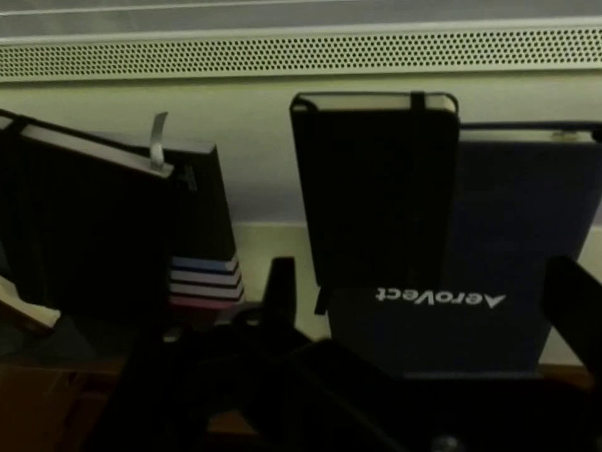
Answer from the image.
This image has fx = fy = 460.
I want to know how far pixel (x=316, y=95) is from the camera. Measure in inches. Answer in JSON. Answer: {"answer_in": 7.4}
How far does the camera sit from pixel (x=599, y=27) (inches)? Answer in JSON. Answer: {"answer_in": 13.1}
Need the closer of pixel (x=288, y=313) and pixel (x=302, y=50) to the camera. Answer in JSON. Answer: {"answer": "pixel (x=288, y=313)"}
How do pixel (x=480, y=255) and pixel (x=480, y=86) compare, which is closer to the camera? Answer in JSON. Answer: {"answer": "pixel (x=480, y=255)"}
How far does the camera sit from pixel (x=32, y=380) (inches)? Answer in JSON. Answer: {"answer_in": 15.2}
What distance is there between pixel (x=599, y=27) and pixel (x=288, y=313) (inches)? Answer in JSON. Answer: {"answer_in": 13.9}
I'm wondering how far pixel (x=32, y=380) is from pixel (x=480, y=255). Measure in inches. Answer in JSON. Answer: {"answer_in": 14.1}
